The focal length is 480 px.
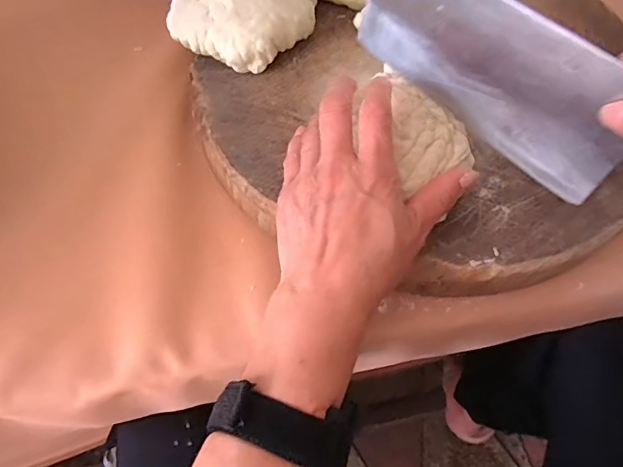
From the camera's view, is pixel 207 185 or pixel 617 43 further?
pixel 617 43

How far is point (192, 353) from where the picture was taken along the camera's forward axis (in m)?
0.295

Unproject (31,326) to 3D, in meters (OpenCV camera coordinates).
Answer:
(-0.178, 0.059, 0.305)

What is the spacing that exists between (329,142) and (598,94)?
0.455 feet

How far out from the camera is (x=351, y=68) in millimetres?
362

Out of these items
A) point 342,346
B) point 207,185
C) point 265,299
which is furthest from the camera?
point 207,185

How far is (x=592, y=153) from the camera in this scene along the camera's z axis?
257mm

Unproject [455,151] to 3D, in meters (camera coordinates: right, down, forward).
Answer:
(0.090, -0.052, 0.298)

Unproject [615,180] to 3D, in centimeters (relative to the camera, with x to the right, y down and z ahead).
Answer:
(20.1, -3.5, 31.5)

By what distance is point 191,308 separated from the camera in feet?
1.003

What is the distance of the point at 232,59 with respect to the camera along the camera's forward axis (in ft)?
1.121

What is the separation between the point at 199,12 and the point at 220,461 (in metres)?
0.297

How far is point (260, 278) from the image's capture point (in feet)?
1.041

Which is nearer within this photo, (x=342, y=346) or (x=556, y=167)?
(x=342, y=346)

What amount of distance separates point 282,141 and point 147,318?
0.145 meters

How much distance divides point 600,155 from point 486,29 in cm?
9.2

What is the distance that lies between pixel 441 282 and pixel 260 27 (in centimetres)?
21.6

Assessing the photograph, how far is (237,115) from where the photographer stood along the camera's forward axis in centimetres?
33.7

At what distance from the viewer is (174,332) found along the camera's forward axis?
29.8cm

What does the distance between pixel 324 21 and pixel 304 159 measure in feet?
0.551

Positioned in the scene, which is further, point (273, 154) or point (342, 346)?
point (273, 154)

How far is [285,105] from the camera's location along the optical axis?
34.2 centimetres

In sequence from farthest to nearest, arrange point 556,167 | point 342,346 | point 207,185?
point 207,185 → point 556,167 → point 342,346
